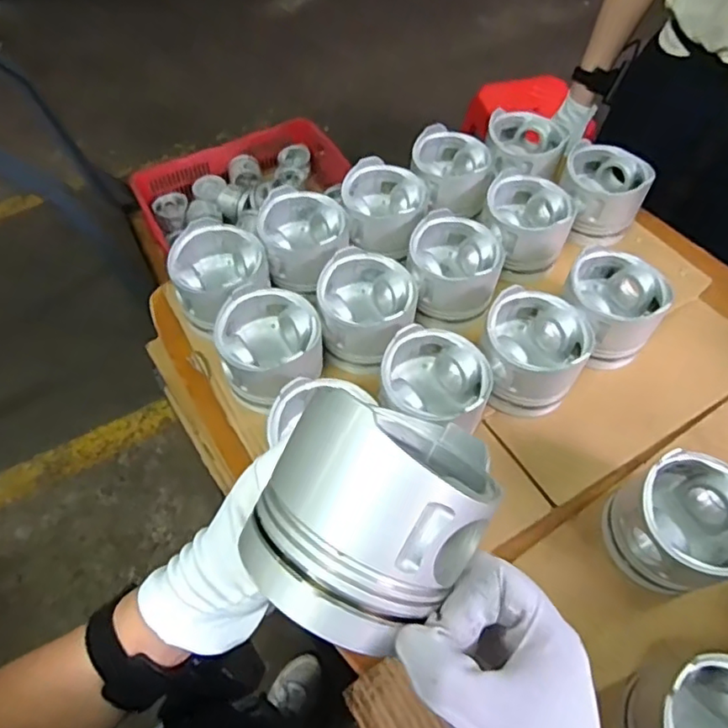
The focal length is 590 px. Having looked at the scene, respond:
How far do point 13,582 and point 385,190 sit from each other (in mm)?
1325

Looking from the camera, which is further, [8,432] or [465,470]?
[8,432]

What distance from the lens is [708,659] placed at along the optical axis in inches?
16.58

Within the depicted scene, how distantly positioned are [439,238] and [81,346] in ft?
4.790

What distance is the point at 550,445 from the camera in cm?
60.6

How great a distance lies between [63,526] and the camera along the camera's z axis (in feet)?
4.875

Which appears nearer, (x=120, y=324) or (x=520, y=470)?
(x=520, y=470)

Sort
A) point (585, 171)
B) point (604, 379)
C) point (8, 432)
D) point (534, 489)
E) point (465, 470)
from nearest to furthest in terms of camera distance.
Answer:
1. point (465, 470)
2. point (534, 489)
3. point (604, 379)
4. point (585, 171)
5. point (8, 432)

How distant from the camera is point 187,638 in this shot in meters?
0.317

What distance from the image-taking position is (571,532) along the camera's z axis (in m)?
0.546

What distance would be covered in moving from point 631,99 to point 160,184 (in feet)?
4.233

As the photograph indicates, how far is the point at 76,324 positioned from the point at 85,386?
19.8 cm

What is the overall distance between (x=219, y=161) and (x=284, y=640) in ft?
4.472

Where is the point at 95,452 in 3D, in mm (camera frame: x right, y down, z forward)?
(-726, 240, 1564)

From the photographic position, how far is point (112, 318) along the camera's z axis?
1804mm

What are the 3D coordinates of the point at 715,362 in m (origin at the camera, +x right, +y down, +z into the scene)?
(0.392, -0.001, 0.663)

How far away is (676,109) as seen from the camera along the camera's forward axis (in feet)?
2.981

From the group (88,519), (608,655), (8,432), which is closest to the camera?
(608,655)

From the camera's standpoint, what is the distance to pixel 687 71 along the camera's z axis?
0.882 meters

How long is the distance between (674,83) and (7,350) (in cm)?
179.3

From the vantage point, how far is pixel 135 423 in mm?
1641

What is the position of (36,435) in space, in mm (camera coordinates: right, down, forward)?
(-966, 210, 1705)

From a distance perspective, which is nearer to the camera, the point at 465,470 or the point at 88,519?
the point at 465,470
